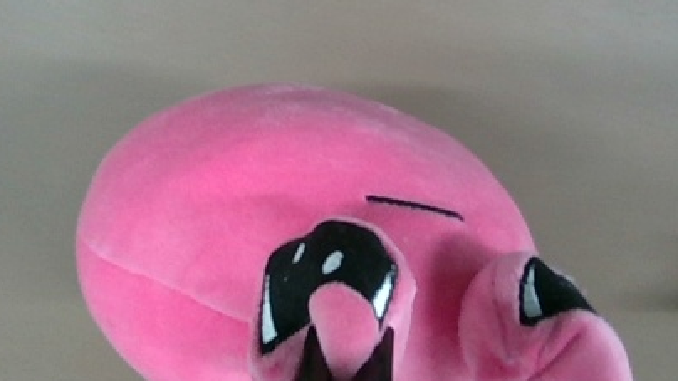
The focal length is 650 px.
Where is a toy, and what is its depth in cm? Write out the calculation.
Position in the image: (262, 210)
Endpoints: (78, 240), (573, 284)
Apparent size = sqrt((573 - 78)^2 + (284 - 240)^2) = 497 px
Real size ≈ 14.9 cm
Distance = focal length * real size / apparent size = 650 * 14.9 / 497 = 19.5 cm
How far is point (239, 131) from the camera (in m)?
0.205
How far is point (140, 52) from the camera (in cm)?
42.8
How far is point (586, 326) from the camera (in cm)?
16.0
